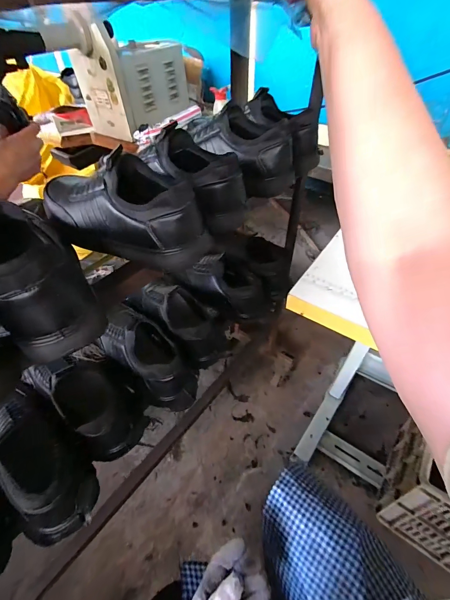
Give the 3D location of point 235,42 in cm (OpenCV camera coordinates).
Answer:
(1.9, -47.5, 54.0)

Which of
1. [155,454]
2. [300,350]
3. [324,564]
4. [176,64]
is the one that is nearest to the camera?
[324,564]

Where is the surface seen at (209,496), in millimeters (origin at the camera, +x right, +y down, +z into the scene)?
(-51, 627, 932)

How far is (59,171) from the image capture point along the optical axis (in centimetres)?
142.1

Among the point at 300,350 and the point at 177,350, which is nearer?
the point at 177,350

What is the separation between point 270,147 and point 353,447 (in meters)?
0.97

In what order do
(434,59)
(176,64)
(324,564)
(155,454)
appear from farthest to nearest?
1. (176,64)
2. (434,59)
3. (155,454)
4. (324,564)

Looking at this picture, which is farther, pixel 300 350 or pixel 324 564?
pixel 300 350

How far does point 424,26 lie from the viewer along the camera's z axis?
80.3cm

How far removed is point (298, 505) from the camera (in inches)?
19.22

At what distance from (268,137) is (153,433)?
1018 millimetres

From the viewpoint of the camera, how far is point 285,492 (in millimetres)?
506

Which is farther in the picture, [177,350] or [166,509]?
[166,509]

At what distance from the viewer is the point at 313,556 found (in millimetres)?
446

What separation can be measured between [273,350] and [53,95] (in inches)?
61.32

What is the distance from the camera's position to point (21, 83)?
1.30 meters

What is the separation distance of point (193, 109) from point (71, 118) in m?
0.45

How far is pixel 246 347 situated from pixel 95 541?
0.77 metres

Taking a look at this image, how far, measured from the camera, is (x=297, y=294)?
49.8 cm

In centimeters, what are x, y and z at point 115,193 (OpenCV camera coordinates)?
(-12.3, -12.0, 33.1)

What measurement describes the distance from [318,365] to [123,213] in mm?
1039

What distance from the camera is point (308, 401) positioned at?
112.0cm

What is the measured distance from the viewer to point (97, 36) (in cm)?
76.1
